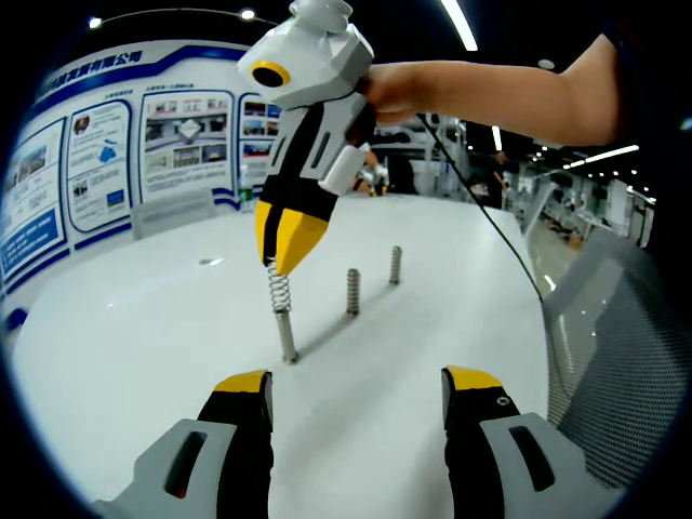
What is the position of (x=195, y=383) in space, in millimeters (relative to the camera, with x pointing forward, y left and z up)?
(155, 146, -110)

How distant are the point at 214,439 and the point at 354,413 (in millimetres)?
129

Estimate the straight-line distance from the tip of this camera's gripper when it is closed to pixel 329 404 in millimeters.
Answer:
70

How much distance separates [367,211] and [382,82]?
2.712 ft

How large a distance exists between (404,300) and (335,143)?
0.24m

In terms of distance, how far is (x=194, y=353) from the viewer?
19.0cm

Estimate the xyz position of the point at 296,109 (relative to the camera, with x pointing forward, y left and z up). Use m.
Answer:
(0.146, 0.043, 0.122)

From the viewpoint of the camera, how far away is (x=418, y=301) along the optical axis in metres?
0.30

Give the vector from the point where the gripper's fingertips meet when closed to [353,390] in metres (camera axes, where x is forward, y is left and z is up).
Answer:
(0.055, 0.003, -0.046)

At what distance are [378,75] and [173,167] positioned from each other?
6.910 feet

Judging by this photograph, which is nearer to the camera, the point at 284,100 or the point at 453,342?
the point at 284,100

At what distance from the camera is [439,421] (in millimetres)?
137

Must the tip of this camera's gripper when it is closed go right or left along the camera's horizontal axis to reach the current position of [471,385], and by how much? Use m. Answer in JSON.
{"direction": "right", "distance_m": 0.049}

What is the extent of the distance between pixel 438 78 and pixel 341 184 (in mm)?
128

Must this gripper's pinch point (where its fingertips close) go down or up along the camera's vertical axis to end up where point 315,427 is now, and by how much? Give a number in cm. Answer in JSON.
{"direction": "down", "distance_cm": 6.1}

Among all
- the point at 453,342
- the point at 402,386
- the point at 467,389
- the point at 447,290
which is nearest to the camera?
the point at 467,389

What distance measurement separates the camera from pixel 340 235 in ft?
1.94

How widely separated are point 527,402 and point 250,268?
45.0 cm

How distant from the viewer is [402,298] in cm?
30.8

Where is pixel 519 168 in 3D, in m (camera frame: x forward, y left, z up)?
(3.385, -3.351, 1.943)

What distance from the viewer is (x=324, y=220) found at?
0.468 feet

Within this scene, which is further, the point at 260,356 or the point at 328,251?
the point at 328,251

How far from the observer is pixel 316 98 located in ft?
0.41

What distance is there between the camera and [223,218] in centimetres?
85.8

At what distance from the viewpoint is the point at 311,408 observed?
0.502ft

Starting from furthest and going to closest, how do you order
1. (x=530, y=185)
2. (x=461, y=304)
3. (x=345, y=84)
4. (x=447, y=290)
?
(x=530, y=185) → (x=447, y=290) → (x=461, y=304) → (x=345, y=84)

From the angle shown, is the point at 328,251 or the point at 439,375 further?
the point at 328,251
